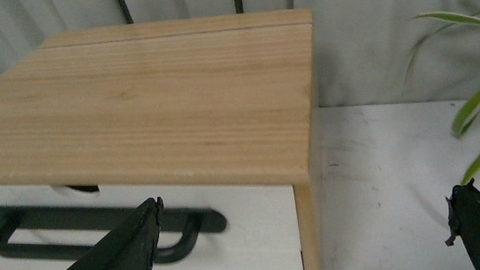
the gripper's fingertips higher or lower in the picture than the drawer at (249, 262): Higher.
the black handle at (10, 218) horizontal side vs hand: Left.
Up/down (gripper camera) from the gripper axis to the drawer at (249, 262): Down.
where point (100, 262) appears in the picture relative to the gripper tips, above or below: Below.
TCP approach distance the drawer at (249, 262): 13 cm.
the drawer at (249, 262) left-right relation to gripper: Left.
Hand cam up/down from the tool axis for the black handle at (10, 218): Down.
